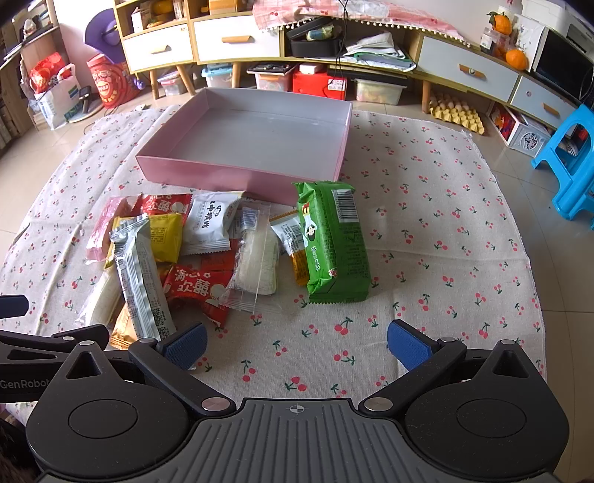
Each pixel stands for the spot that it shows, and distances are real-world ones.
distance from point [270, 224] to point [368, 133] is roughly 0.244 m
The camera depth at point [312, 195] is 0.233 m.
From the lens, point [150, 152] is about 0.313 m away.
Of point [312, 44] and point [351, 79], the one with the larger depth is point [351, 79].
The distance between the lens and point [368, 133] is 0.393 m.
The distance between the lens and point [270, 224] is 0.269 m.
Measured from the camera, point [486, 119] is 1.085 m away.
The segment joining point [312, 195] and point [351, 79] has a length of 1.019 m.
